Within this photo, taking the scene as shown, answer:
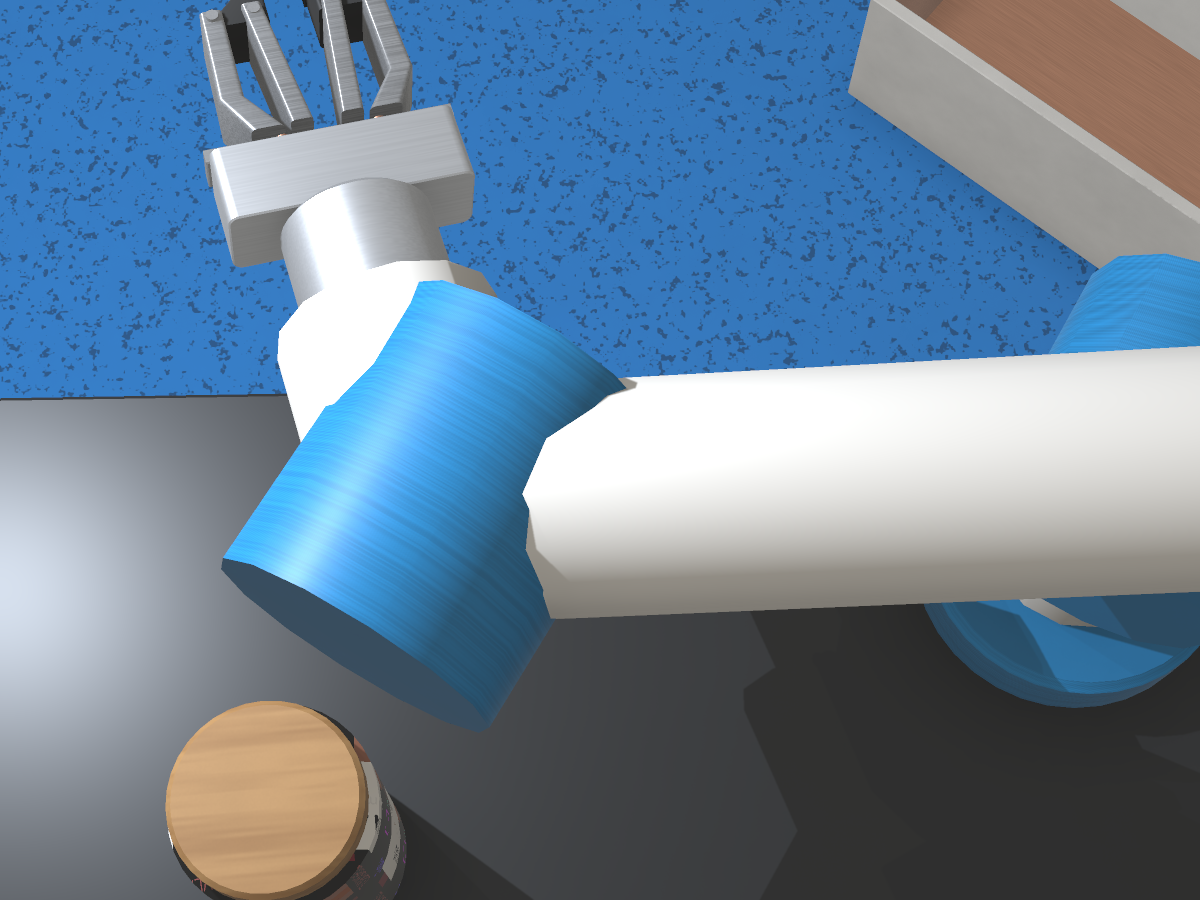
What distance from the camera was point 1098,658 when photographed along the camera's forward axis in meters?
0.816

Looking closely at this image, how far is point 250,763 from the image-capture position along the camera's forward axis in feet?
2.273

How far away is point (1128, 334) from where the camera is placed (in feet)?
2.299

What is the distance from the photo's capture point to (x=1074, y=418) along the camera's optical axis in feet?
1.909

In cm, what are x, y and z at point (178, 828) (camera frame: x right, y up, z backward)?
(-14.6, -13.1, -68.5)

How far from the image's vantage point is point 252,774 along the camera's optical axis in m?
0.692

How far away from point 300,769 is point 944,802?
287mm

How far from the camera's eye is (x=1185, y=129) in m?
1.775

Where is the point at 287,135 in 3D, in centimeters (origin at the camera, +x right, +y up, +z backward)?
(-10.7, 10.8, -68.1)

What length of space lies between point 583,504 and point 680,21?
130.0 cm

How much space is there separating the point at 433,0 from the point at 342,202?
48.06 inches

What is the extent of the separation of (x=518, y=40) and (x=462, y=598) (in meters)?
1.301

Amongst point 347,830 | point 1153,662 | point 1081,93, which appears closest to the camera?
point 347,830

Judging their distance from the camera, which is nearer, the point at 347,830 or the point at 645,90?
the point at 347,830

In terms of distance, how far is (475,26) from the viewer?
5.972 feet

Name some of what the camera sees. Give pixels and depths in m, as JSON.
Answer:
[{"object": "jar", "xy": [283, 810], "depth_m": 0.687}]

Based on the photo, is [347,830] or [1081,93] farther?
[1081,93]

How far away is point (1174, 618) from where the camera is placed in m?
0.707
